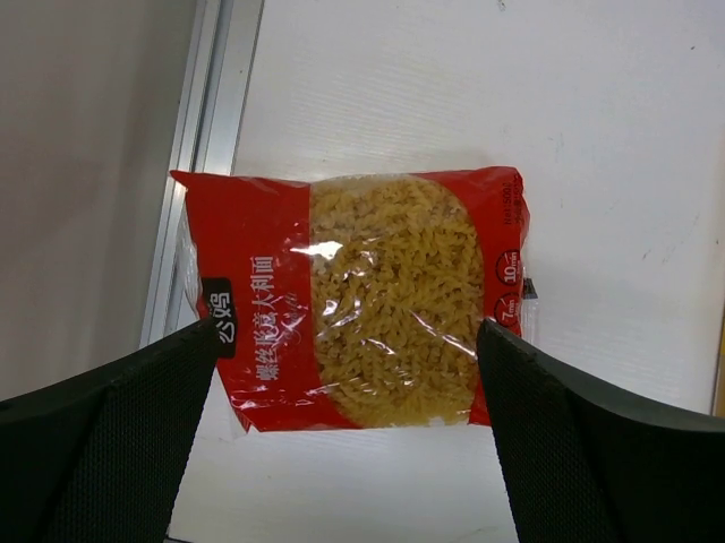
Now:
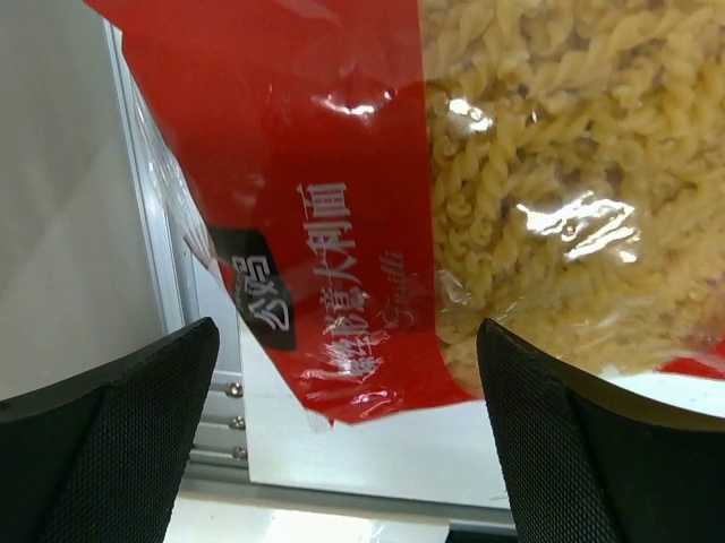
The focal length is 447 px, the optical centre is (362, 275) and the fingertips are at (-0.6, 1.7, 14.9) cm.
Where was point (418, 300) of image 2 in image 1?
[303, 324]
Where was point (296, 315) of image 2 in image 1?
[238, 331]
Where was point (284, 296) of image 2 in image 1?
[234, 319]
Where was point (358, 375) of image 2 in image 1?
[268, 379]
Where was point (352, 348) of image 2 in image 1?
[266, 356]
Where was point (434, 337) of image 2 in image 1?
[312, 354]
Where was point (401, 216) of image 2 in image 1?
[296, 274]
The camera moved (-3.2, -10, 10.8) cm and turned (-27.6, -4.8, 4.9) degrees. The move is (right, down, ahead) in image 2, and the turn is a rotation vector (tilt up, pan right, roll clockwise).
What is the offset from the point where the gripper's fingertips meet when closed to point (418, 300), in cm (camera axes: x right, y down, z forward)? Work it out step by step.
In image 1: (303, 324)
Lens distortion: small
Without the rotation = (303, 324) rotated by (27.6, 4.8, -4.9) degrees = (334, 105)
Disparity in y = 105 - 300 = -195 px
Pixels from centre = 105 - 275 = -170 px
Depth = (focal length * move down - pixels from centre * move ahead) / disparity = (447 * (-10) - (-170) * 10.8) / (-195) = (-4470 - (-1836)) / (-195) = -2634 / (-195) = 13.5 cm
Right of the camera = (x - centre x) * depth / focal length = (418 - 362) * 13.5 / 447 = 1.7 cm
Down from the camera = (y - centre y) * depth / focal length = (300 - 275) * 13.5 / 447 = 0.8 cm
From the fingertips = (right, down, depth) - fingertips = (1.7, 0.8, 13.5) - (-0.6, 1.7, 14.9) = (2.3, -0.9, -1.4) cm
Is that point where the fingertips would close? maybe
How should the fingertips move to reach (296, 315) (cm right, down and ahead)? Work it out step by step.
In image 1: (238, 331)
Lens distortion: small
Without the rotation = (238, 331) rotated by (27.6, 4.8, -4.9) degrees = (269, 119)
Disparity in y = 119 - 315 = -196 px
Pixels from centre = 119 - 275 = -156 px
Depth = (focal length * move down - pixels from centre * move ahead) / disparity = (447 * (-10) - (-156) * 10.8) / (-196) = (-4470 - (-1684.8)) / (-196) = -2785.2 / (-196) = 14.2 cm
Right of the camera = (x - centre x) * depth / focal length = (296 - 362) * 14.2 / 447 = -2.1 cm
Down from the camera = (y - centre y) * depth / focal length = (315 - 275) * 14.2 / 447 = 1.3 cm
From the fingertips = (right, down, depth) - fingertips = (-2.1, 1.3, 14.2) - (-0.6, 1.7, 14.9) = (-1.5, -0.4, -0.7) cm
Is that point where the fingertips would close? yes
